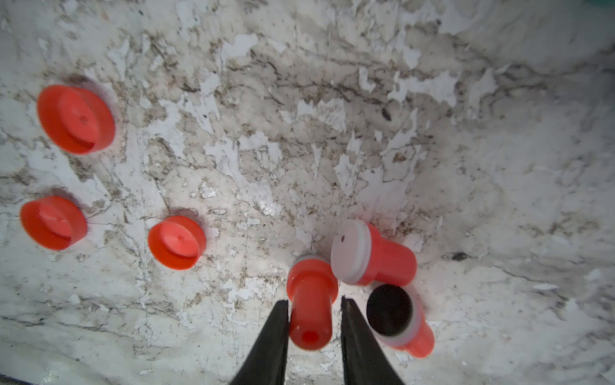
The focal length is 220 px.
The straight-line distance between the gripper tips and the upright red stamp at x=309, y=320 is 1.7 cm.
